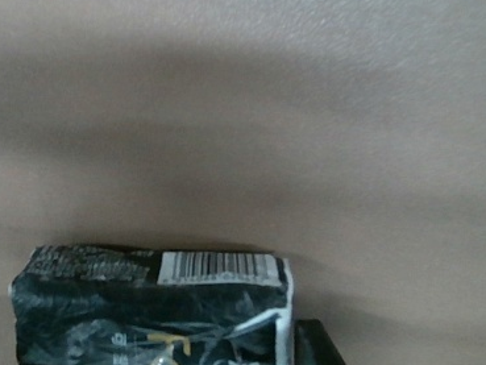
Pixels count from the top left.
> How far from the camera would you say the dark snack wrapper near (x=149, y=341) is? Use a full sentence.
The distance between the lens and the dark snack wrapper near (x=149, y=341) is 13 centimeters.
